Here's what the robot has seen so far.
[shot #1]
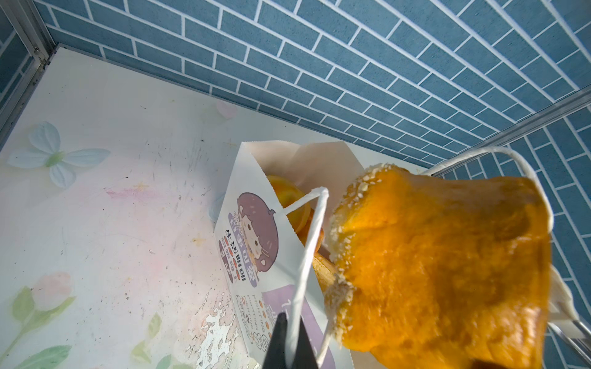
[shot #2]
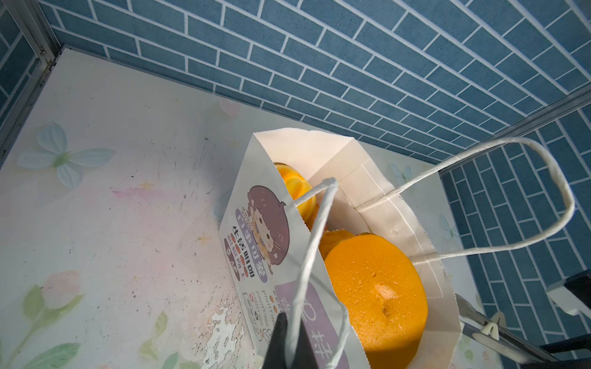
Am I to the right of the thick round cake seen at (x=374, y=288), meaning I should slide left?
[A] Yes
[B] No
[B] No
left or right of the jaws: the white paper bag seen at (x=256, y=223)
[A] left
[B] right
[A] left
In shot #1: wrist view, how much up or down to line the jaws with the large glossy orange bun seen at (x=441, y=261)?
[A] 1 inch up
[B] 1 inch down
[A] 1 inch up
